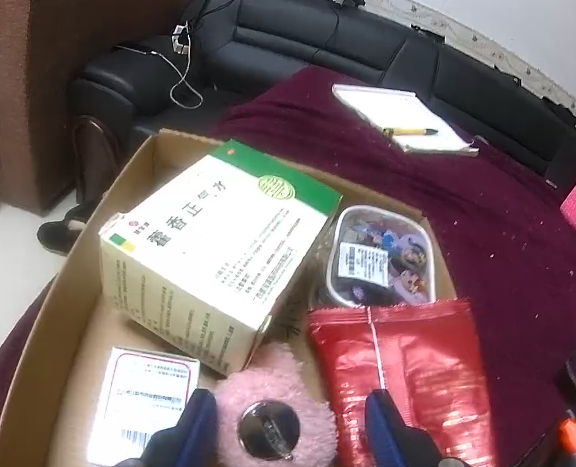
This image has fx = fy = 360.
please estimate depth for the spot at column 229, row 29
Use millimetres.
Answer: 1300
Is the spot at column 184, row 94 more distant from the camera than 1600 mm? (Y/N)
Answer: N.
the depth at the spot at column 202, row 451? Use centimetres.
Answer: 9
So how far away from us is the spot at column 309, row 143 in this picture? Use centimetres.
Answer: 37
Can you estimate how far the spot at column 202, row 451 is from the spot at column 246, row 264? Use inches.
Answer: 3
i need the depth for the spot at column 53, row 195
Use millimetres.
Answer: 1189
